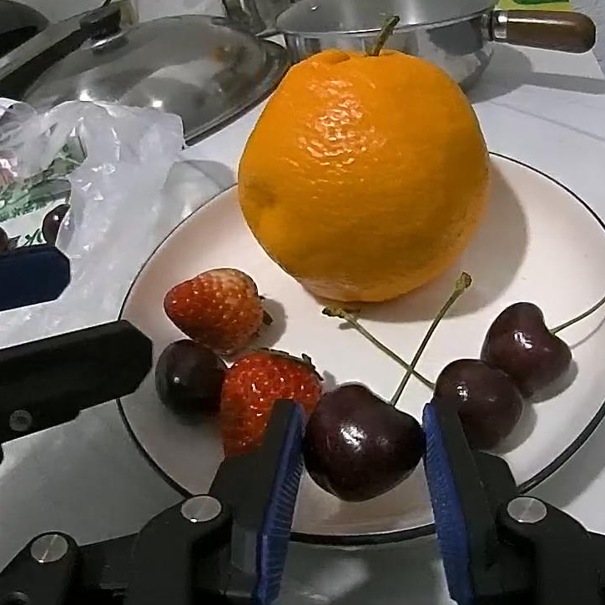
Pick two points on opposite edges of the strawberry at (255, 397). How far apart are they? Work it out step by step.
Actual span ≈ 3.2 cm
Edge pixels: (220, 420), (310, 363)
Span in pixels = √((310 - 220)² + (420 - 363)²) = 107 px
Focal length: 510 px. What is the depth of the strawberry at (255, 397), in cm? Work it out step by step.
Depth = focal length · actual span / span in pixels = 510 · 3.2 / 107 = 15.3 cm
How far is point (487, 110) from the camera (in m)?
0.33
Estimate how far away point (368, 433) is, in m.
0.11
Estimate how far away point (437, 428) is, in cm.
10.8
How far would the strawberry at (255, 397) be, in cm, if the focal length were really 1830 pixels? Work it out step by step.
Depth = focal length · actual span / span in pixels = 1830 · 3.2 / 107 = 54.7 cm
